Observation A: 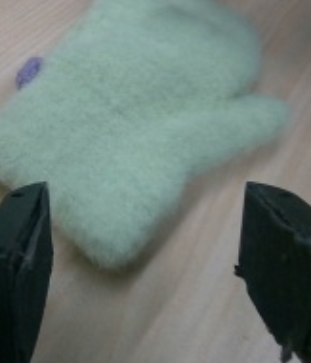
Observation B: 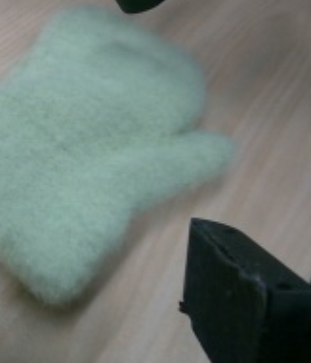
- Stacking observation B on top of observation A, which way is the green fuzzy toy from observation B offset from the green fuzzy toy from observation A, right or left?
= left
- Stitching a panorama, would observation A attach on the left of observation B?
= yes
